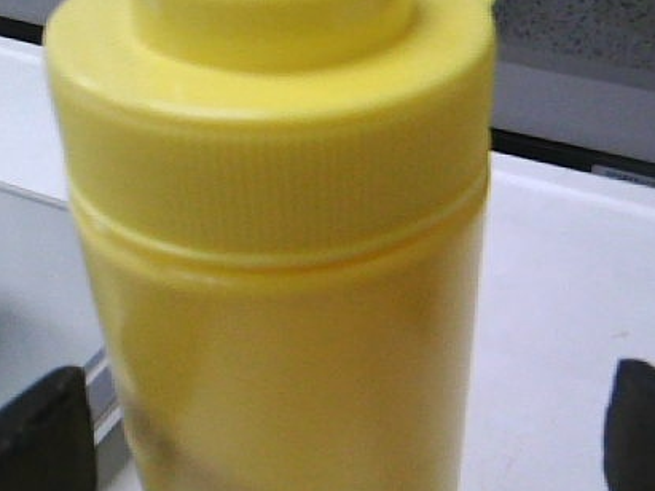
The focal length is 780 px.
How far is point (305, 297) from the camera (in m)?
0.10
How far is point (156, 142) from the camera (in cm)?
9.0
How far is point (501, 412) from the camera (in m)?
0.26
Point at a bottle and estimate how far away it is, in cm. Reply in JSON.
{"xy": [270, 86], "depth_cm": 9.1}
